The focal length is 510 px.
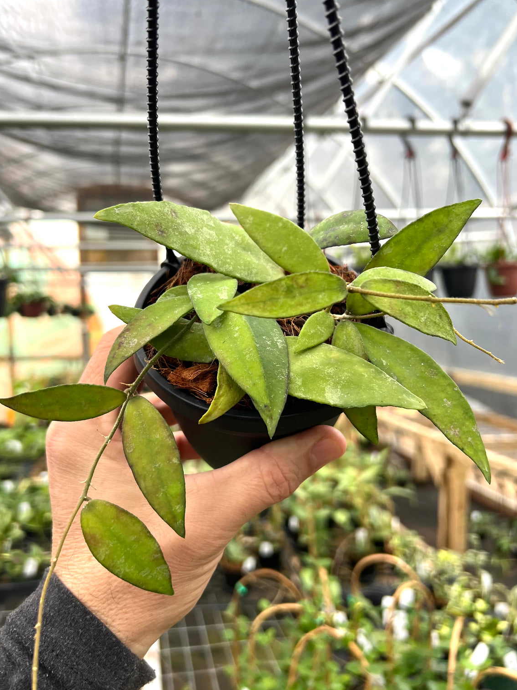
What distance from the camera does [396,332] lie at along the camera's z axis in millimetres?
5718

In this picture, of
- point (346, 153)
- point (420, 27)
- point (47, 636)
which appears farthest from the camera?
point (346, 153)

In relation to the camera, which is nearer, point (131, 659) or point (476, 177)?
point (131, 659)

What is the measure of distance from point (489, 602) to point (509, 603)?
0.23m

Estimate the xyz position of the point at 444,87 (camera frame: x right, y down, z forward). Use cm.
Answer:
(142, -196, 388)

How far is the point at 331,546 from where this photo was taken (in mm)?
2074

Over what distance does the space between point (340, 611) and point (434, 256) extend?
1336mm

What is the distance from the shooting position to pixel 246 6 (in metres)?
1.67

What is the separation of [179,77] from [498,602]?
2.10m

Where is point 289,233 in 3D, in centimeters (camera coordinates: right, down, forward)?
(2, -8, 35)

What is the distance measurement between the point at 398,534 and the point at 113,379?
1.63m

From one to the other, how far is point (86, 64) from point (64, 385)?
1.99 m

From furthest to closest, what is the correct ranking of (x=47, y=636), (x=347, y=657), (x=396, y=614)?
(x=347, y=657), (x=396, y=614), (x=47, y=636)

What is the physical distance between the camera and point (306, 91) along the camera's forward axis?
2.03 metres

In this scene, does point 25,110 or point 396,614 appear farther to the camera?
point 25,110

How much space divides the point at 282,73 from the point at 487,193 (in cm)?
300

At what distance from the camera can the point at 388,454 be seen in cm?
325

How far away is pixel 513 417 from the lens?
435cm

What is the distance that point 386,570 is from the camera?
1973mm

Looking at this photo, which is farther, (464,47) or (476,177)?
(476,177)

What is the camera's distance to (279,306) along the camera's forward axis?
0.30 m

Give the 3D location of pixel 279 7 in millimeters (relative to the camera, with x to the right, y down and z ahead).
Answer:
(71, -1118, 1683)

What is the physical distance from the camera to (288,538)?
7.17 ft
